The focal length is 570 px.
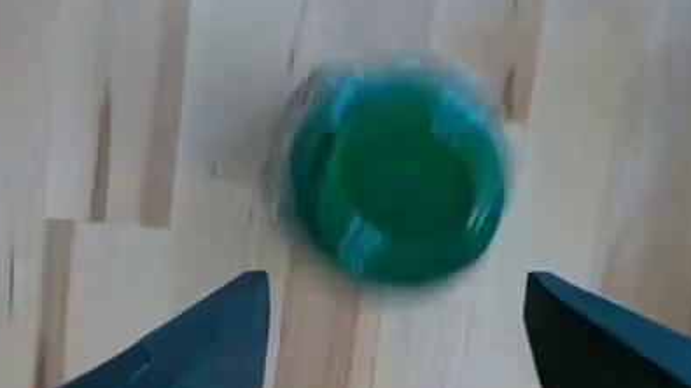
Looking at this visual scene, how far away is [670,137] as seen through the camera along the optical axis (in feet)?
0.764

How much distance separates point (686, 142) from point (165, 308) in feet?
0.719

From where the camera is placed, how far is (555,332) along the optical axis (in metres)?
0.092

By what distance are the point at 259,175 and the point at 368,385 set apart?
0.094 m

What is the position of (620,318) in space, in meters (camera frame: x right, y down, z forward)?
(0.041, 0.018, 0.083)

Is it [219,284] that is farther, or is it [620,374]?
[219,284]

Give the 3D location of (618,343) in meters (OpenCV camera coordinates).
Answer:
(0.036, 0.020, 0.075)

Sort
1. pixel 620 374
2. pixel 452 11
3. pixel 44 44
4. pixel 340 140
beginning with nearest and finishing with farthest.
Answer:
pixel 620 374 → pixel 340 140 → pixel 44 44 → pixel 452 11

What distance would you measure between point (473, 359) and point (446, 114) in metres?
0.154

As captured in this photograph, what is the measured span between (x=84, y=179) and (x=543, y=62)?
176 mm

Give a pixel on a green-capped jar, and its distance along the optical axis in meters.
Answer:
(392, 191), 0.105 meters

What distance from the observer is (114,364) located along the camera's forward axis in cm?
6.9

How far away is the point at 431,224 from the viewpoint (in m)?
0.106

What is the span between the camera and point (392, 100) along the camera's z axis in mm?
103

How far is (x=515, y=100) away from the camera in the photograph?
0.725ft

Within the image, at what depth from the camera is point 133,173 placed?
0.202m

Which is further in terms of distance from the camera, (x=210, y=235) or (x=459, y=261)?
(x=210, y=235)

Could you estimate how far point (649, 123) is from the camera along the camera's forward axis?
0.231 meters
